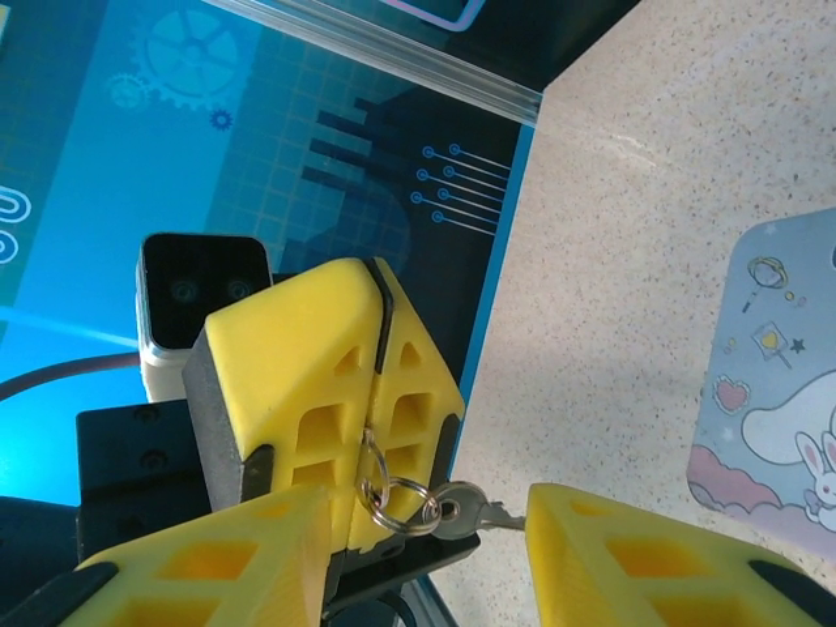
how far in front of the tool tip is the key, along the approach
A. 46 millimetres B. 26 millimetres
B.
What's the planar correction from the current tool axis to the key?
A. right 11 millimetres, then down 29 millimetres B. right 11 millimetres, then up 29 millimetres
A.
